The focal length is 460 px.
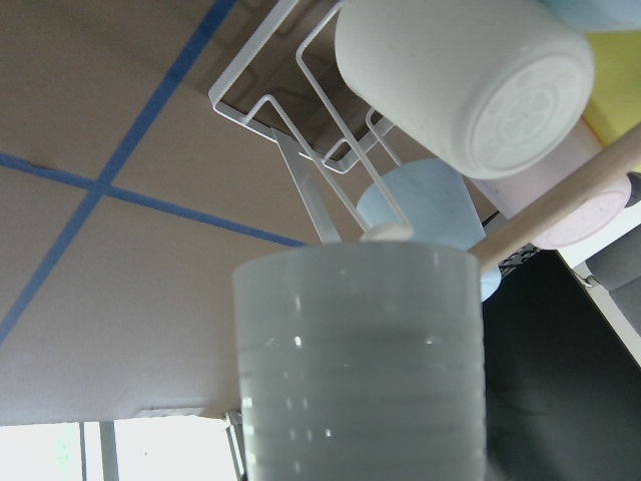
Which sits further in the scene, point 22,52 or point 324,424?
point 22,52

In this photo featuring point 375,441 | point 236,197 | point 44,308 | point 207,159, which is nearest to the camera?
point 375,441

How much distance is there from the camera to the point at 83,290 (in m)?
0.402

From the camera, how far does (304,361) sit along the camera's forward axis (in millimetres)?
106

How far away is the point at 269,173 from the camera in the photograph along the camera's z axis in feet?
1.208

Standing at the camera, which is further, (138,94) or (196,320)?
(196,320)

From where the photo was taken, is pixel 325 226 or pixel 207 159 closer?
pixel 325 226

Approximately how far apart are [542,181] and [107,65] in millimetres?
244

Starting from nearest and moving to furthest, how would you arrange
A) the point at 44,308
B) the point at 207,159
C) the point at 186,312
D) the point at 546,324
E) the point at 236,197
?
the point at 207,159 → the point at 236,197 → the point at 44,308 → the point at 186,312 → the point at 546,324

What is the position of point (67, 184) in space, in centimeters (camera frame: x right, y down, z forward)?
(-17.1, -3.6, 31.1)

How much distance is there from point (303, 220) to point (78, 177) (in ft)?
0.632

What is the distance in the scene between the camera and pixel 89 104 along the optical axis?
27.3 centimetres

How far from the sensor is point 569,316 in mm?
559

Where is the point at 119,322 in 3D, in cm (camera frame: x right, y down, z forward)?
(-20.0, 8.2, 45.9)

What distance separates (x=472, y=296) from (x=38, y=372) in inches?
19.92

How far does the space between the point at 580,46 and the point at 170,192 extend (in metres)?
0.282

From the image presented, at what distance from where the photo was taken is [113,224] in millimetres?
354

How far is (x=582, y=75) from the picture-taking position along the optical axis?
0.507ft

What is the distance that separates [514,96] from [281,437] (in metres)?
0.124

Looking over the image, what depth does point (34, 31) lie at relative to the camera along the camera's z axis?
0.233m

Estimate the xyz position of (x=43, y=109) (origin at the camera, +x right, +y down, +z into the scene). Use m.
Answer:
(-0.160, -0.074, 0.266)

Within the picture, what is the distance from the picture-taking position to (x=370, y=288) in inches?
4.08
